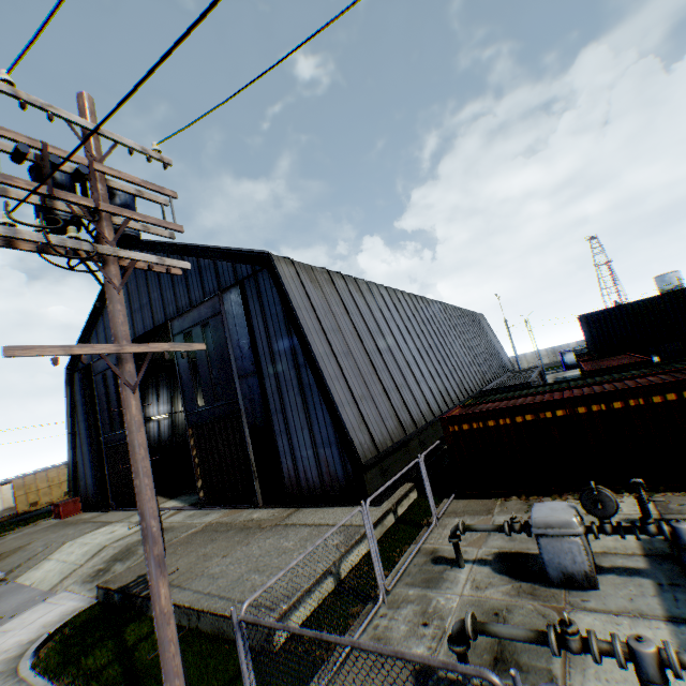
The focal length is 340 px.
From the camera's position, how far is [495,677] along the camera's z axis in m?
2.96

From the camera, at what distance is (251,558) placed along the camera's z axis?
34.5 ft

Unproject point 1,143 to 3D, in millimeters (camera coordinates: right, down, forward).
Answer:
(-4207, -2463, 4227)

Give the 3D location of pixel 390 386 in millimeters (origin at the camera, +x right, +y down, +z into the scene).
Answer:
(2468, 2246, 17750)

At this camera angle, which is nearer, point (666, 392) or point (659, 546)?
point (659, 546)

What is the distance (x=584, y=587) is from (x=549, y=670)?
84.3 inches

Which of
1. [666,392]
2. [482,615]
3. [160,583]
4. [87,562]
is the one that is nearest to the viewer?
[160,583]

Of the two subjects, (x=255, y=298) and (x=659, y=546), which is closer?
(x=659, y=546)

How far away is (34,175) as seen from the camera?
4.65 metres

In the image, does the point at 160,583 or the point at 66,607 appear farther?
the point at 66,607

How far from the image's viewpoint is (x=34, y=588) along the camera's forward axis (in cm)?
1435

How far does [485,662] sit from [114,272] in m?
8.32

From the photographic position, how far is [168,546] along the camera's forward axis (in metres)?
13.5

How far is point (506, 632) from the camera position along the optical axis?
182 inches

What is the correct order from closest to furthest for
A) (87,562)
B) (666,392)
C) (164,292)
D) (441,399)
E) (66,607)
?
(666,392) → (66,607) → (87,562) → (164,292) → (441,399)

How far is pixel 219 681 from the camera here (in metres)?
6.45

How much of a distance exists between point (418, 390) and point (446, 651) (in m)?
14.7

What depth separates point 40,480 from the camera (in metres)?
33.3

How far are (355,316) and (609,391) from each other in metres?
11.5

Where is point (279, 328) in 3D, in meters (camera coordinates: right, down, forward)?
(-2.85, -0.65, 15.33)

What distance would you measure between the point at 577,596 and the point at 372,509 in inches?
263

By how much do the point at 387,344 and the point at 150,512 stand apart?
16.6 meters

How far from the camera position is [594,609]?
6.16 m
